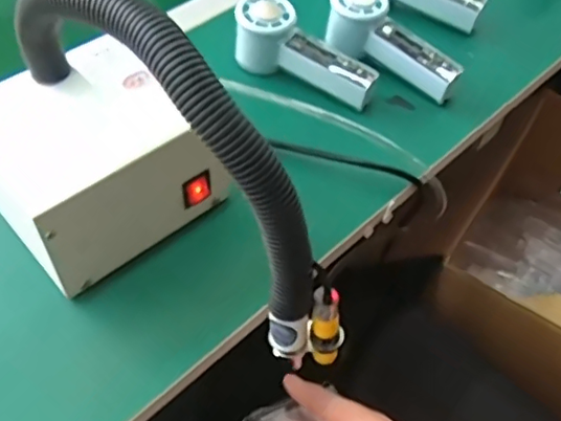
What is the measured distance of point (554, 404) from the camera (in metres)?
0.699

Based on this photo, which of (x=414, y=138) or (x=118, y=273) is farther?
(x=414, y=138)

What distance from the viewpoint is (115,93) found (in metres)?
0.469

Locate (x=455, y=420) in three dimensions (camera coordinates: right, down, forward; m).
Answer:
(0.213, 0.254, 0.763)

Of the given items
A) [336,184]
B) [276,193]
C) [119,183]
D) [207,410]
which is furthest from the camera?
[207,410]

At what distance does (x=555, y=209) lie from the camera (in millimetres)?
1021

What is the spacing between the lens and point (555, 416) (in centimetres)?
70.1

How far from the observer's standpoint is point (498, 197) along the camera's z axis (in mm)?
1057

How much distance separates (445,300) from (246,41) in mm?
368

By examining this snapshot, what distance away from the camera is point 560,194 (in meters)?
1.007

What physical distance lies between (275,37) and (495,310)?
38.5cm

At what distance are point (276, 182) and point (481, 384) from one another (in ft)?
1.637

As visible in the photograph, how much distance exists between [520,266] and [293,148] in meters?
0.569

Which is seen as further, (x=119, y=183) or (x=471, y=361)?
(x=471, y=361)

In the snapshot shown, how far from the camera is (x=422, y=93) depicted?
0.625m

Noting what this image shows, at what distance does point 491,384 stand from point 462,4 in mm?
430

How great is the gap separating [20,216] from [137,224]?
92 millimetres

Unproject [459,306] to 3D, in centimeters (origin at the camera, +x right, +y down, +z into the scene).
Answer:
(20.6, 11.0, 72.3)

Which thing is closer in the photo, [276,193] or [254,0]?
[276,193]

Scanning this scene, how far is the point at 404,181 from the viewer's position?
21.97 inches

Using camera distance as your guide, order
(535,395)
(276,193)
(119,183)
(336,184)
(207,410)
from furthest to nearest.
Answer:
(207,410) > (535,395) > (336,184) > (119,183) > (276,193)

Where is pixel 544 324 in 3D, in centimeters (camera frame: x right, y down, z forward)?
(28.7, 12.3, 68.4)

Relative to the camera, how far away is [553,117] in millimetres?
937
